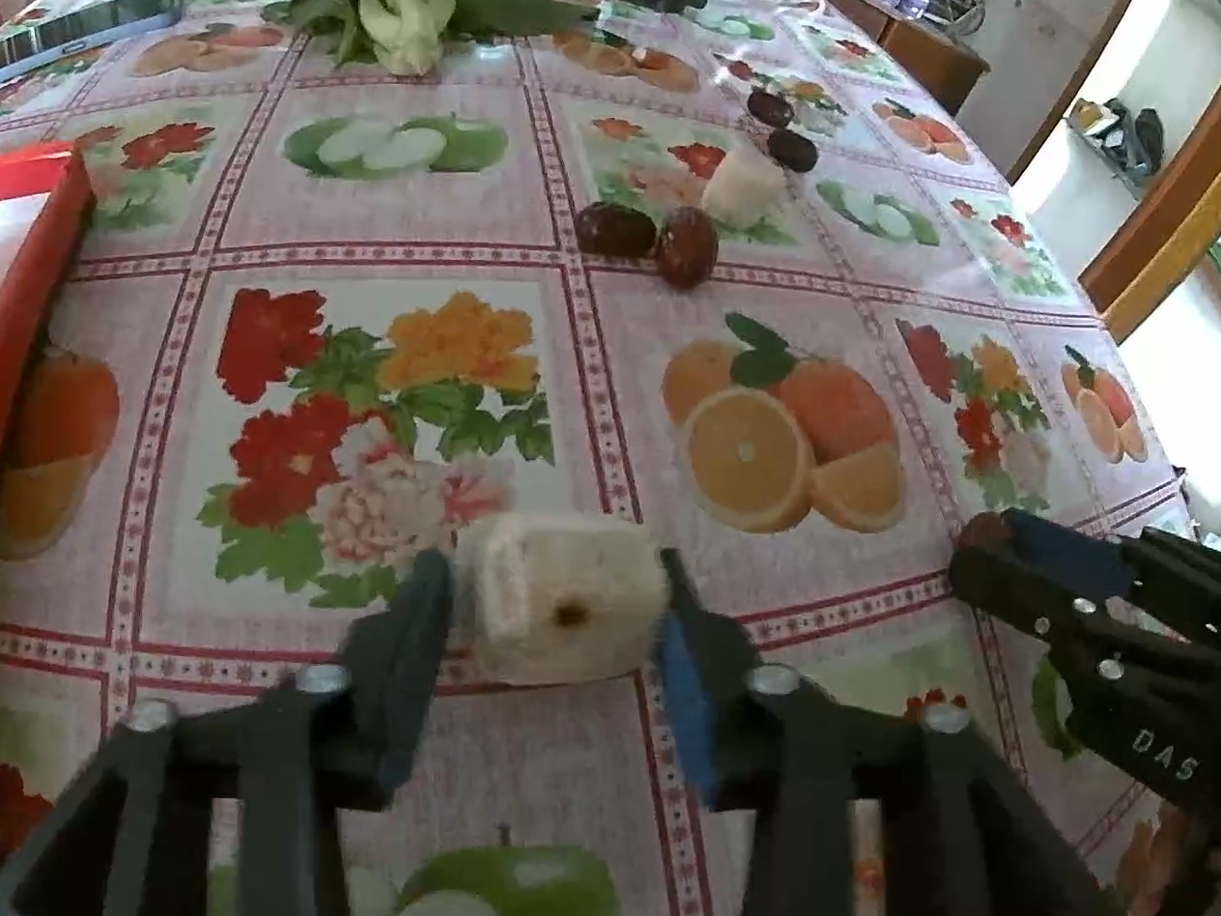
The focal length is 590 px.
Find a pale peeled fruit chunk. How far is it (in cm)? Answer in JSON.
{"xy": [571, 594], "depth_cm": 10.1}
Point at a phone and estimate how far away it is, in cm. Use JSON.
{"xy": [153, 11], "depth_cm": 25.0}
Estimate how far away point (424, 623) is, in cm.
9.3
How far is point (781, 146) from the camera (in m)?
0.256
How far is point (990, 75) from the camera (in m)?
1.044
